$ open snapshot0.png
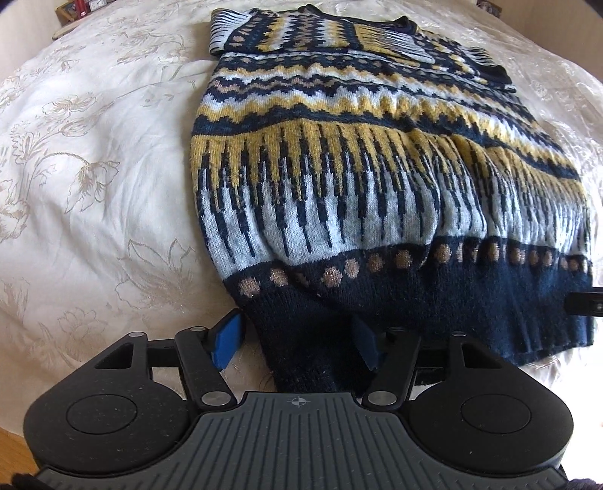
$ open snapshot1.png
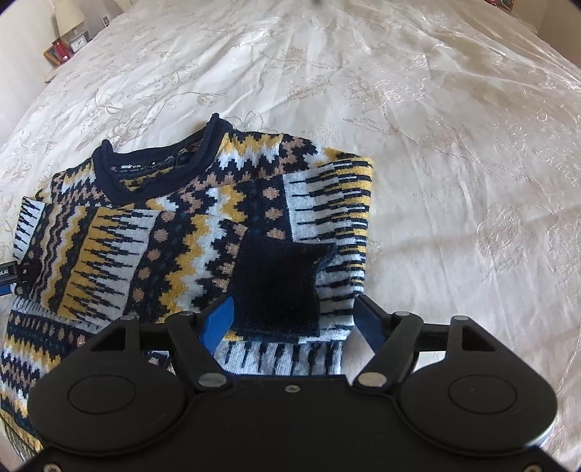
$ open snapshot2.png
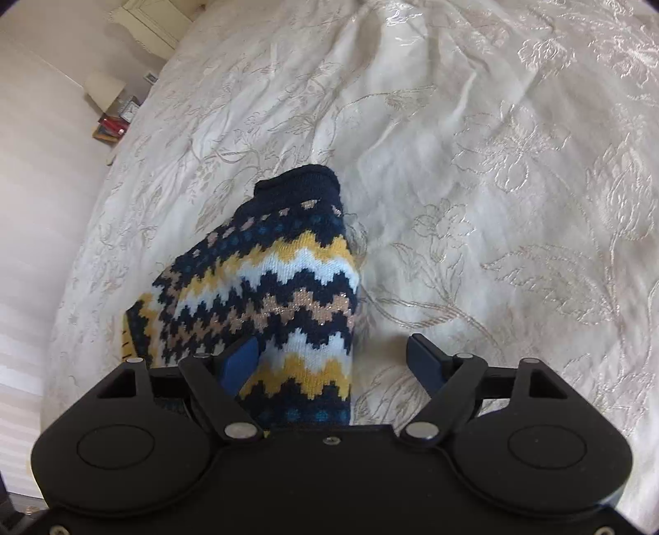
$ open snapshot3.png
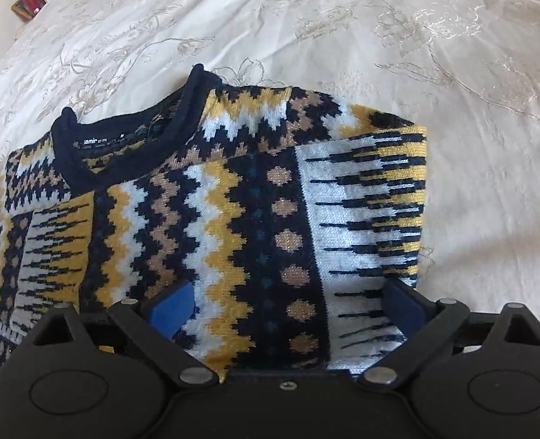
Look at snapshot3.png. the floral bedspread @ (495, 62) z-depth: 14.4 centimeters
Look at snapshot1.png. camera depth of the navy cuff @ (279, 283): 16.8 centimeters
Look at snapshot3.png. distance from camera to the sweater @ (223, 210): 16.2 centimeters
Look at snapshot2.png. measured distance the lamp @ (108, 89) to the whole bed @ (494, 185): 180.4 centimeters
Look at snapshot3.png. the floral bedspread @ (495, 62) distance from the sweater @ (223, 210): 19.7 centimeters
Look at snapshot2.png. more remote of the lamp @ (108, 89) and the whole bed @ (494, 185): The lamp
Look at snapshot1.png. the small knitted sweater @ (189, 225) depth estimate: 19.6 centimeters
